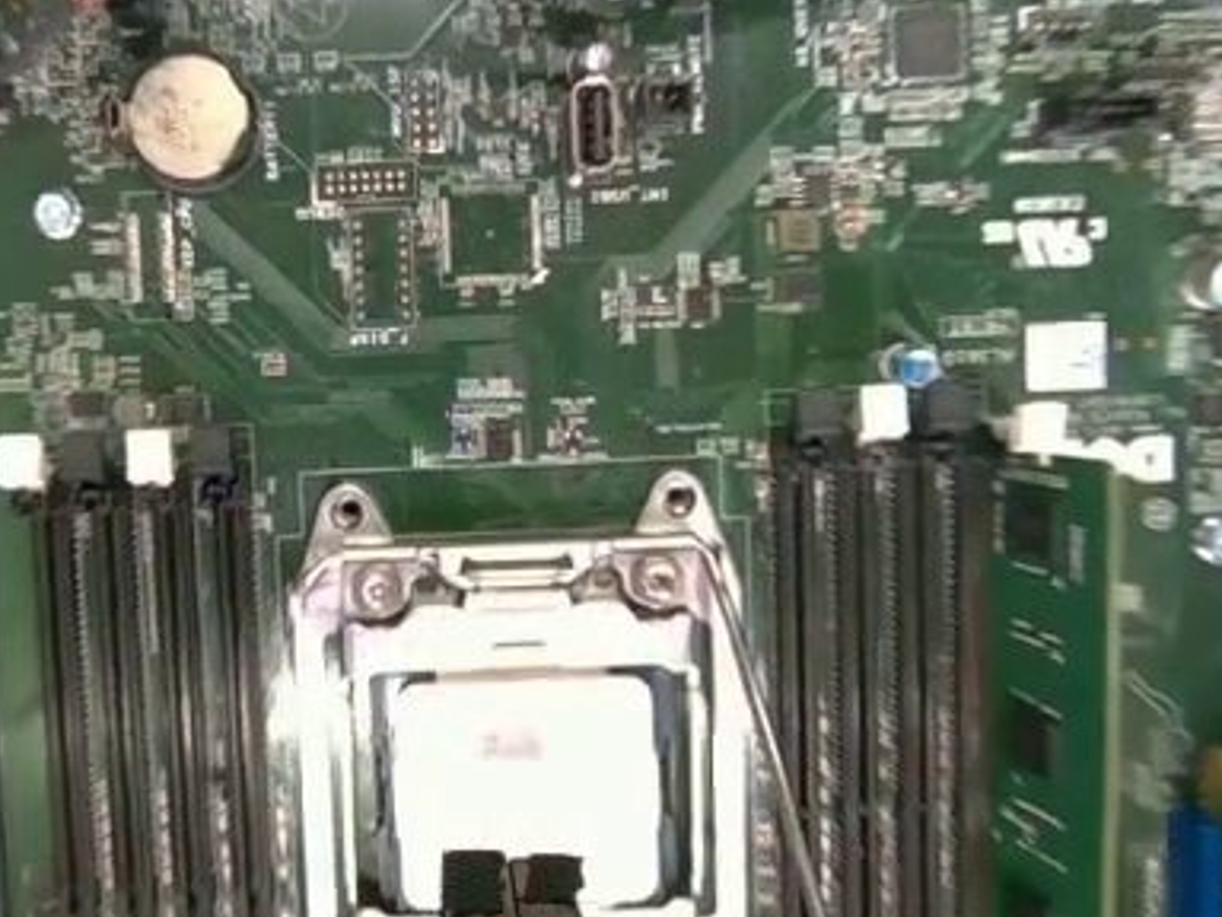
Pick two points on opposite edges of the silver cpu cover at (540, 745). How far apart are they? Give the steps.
Real size ~ 7.6 cm
Edges: (299, 755), (744, 738)
Size in pixels = sqrt((744 - 299)**2 + (755 - 738)**2) = 445 px
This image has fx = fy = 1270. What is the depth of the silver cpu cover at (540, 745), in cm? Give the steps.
Distance from the camera = focal length * real size / size in pixels = 1270 * 7.6 / 445 = 21.7 cm
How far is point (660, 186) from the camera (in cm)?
21.1
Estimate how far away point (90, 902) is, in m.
0.216
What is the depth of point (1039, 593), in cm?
19.4
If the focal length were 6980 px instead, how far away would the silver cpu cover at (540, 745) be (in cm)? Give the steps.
Distance from the camera = focal length * real size / size in pixels = 6980 * 7.6 / 445 = 119.2 cm
